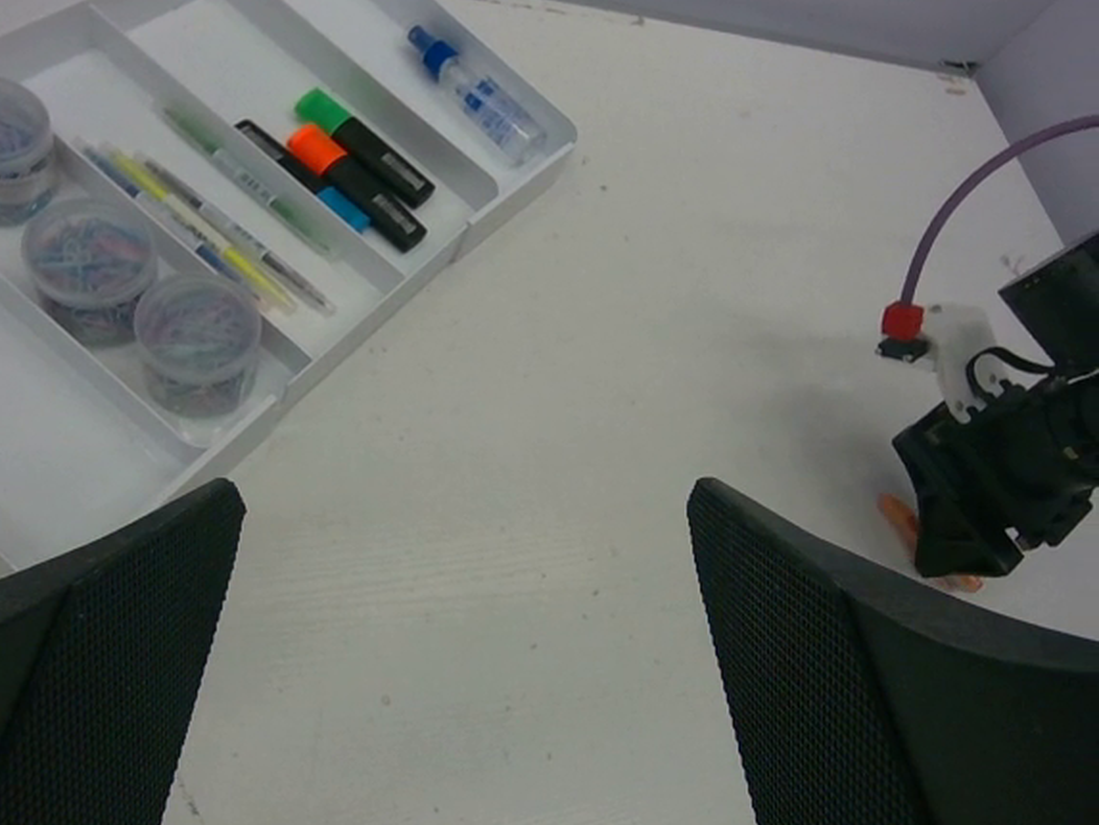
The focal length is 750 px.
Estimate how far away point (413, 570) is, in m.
0.41
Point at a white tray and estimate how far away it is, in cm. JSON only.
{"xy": [31, 430], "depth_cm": 37.4}
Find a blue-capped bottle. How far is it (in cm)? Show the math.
Position in the image: (488, 104)
Edge pixels: (411, 29), (535, 152)
Size in the image = sqrt((535 - 411)^2 + (152 - 29)^2) = 175 px
Actual size: about 13.3 cm
Depth = focal length * actual size / size in the image = 750 * 13.3 / 175 = 57.0 cm
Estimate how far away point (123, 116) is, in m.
0.46
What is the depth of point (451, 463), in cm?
44.4
